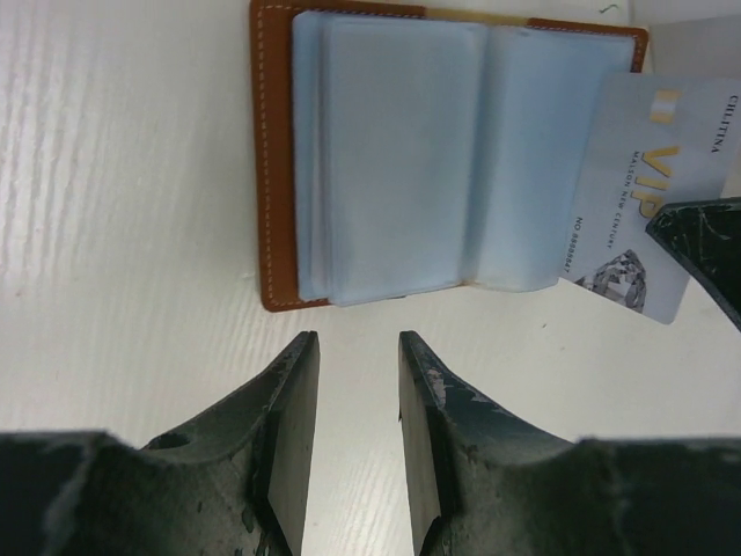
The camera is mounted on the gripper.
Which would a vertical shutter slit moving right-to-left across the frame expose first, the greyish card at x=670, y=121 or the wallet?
The greyish card.
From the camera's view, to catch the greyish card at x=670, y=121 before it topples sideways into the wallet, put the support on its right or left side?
Left.
